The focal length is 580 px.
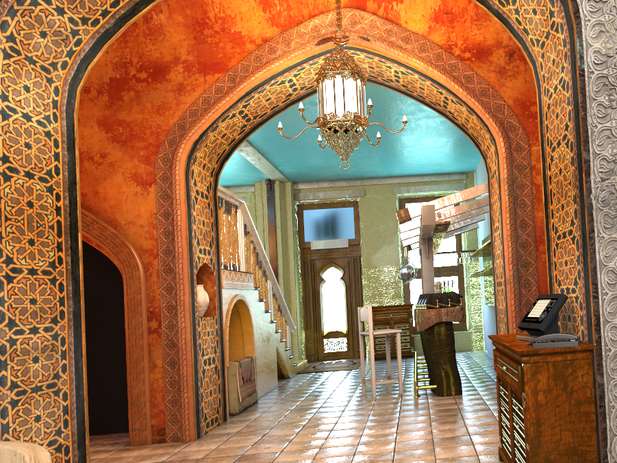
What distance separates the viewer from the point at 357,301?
47.6 feet

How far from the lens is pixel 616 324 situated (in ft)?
10.0

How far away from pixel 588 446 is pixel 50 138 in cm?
427

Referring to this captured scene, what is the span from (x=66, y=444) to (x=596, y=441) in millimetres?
3656

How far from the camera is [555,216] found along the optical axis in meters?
4.01

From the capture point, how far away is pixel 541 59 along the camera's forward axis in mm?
4229

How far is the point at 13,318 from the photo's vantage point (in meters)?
4.16

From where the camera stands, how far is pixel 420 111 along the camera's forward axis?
9.55 meters

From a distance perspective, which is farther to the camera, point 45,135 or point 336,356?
point 336,356

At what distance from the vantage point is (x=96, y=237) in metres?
7.17

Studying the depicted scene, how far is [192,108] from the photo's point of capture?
7178mm

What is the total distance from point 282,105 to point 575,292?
5.33m

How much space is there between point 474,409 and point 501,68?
4.05 m

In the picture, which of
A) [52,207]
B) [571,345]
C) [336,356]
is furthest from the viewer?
[336,356]

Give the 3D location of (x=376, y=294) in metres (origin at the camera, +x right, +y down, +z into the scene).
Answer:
(1.67, 1.53, 14.28)

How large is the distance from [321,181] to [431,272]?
20.7 ft

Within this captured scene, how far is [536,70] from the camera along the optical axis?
14.5ft

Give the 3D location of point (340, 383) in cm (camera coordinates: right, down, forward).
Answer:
(58, 267, 1026)

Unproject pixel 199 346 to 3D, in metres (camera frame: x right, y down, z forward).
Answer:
(-1.20, 1.34, 7.15)

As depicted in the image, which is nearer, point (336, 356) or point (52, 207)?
point (52, 207)

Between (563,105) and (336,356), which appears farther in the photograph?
(336,356)

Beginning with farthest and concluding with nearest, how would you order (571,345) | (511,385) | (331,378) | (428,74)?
(331,378) > (428,74) > (511,385) > (571,345)

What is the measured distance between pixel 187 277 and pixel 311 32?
3.05m
